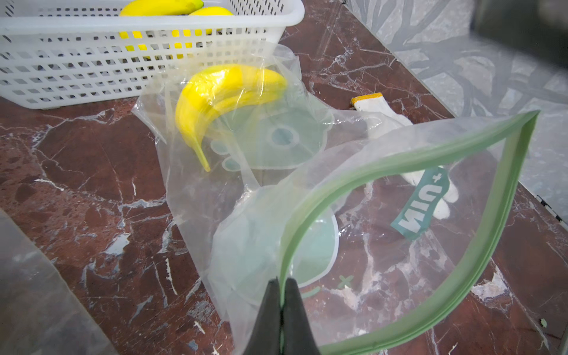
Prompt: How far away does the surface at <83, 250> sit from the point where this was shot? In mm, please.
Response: 176mm

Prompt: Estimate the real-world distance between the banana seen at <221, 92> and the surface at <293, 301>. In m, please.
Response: 0.215m

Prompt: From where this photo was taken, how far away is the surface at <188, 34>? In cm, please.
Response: 19.9cm

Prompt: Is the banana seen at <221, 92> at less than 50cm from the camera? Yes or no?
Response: Yes

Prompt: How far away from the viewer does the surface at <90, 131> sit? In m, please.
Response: 0.224m

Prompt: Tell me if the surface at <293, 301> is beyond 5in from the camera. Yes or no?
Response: No

